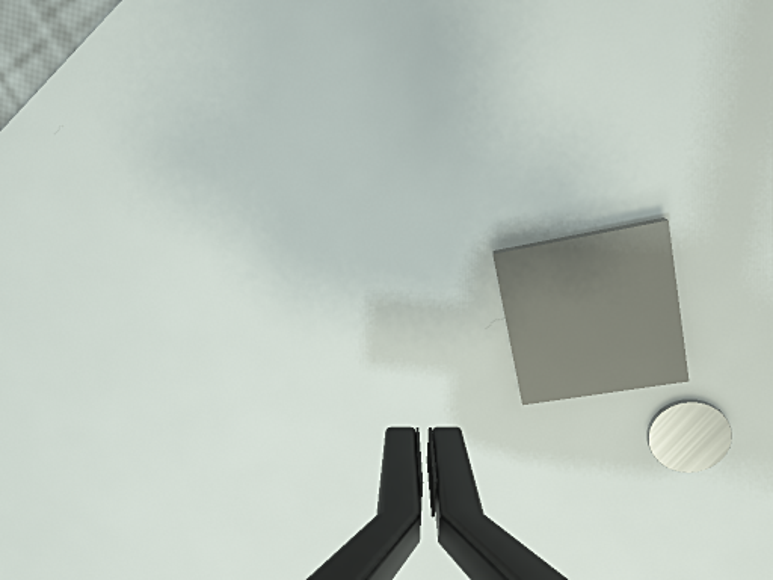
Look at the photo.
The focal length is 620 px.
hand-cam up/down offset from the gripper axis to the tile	Up: 11 millimeters
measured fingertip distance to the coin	87 millimeters
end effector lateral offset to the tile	Right: 49 millimeters
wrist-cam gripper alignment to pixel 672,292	Right: 69 millimeters and up: 18 millimeters
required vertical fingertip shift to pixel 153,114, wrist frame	Up: 55 millimeters
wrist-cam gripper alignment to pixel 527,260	Right: 31 millimeters and up: 24 millimeters
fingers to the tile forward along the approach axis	38 millimeters
